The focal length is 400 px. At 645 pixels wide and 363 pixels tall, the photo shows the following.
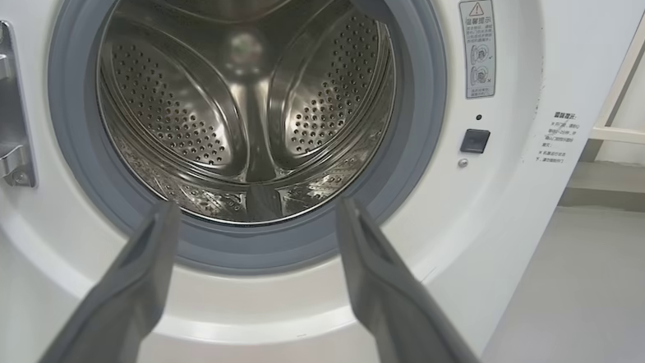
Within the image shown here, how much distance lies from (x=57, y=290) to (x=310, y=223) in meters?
0.27

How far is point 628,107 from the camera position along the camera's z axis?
1.47 meters

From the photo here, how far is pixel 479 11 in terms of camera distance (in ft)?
1.06

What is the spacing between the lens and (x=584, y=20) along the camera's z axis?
327 millimetres

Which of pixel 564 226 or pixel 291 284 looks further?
pixel 564 226

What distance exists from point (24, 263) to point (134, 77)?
0.35 metres

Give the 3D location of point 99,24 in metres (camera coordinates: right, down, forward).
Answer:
(-0.170, -0.120, 0.275)

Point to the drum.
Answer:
(240, 72)

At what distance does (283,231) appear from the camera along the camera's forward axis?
17.43 inches

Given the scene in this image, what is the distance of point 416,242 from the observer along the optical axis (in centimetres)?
43.1

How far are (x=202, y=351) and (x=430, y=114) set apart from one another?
33.7 cm

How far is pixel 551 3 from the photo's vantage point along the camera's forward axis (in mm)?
315

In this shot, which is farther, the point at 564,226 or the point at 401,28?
the point at 564,226

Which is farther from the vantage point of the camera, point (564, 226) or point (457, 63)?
point (564, 226)

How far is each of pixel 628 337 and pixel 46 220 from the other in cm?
107.6

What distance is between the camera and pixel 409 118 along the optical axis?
366 millimetres

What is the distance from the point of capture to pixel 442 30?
32.8cm

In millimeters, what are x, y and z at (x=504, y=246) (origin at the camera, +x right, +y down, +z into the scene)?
(174, 62, 429)
